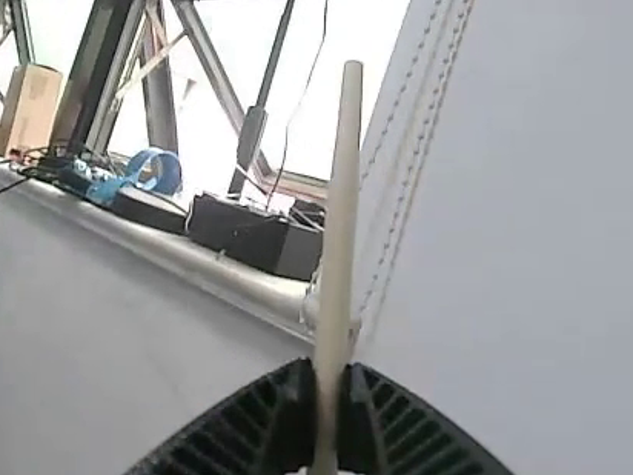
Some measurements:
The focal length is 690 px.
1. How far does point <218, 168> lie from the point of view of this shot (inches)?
Roughly 41.7in.
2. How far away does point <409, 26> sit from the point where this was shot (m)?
Around 0.557m.
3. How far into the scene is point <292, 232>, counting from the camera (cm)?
I'd estimate 62.3cm.
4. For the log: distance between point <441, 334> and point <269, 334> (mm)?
I get 166mm.
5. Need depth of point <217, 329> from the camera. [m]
0.632m or so.
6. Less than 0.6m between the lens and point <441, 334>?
yes
